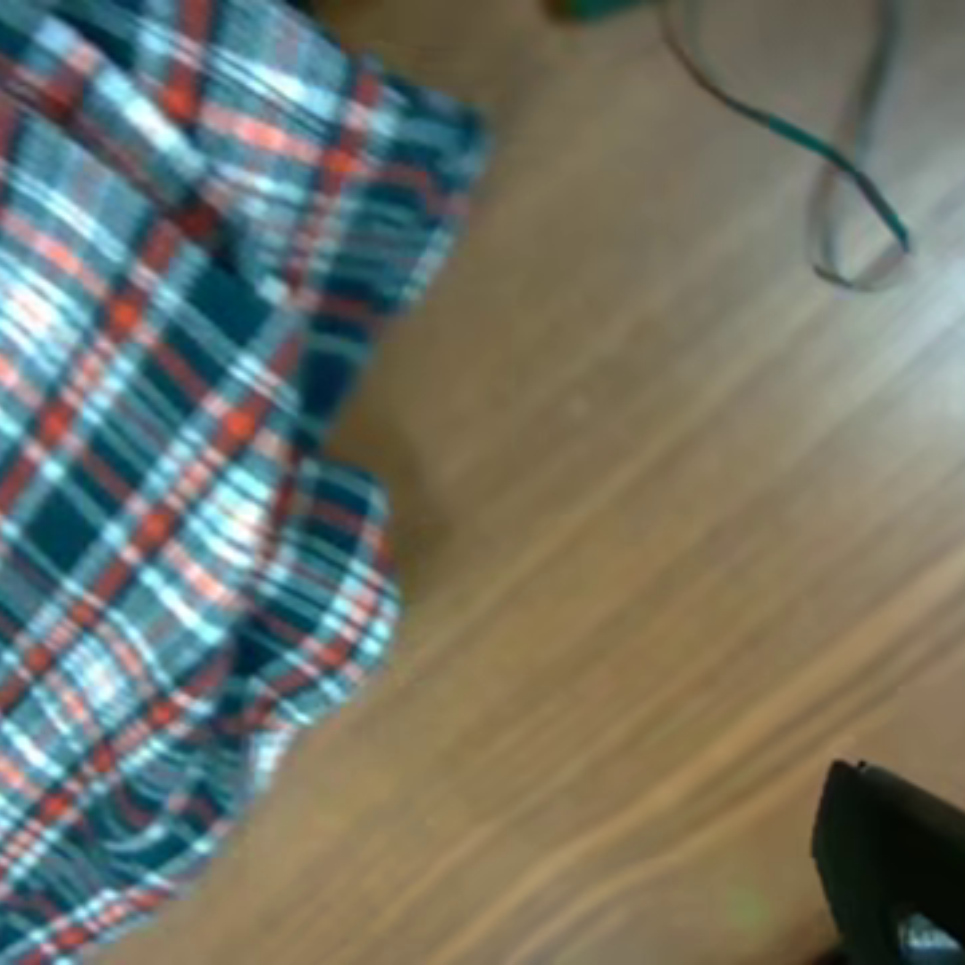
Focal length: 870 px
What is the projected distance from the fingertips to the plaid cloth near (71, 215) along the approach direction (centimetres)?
11.9
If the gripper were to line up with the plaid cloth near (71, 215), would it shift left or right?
left
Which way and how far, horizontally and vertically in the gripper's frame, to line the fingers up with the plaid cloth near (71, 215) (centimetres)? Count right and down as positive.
[-7.5, -4.6]
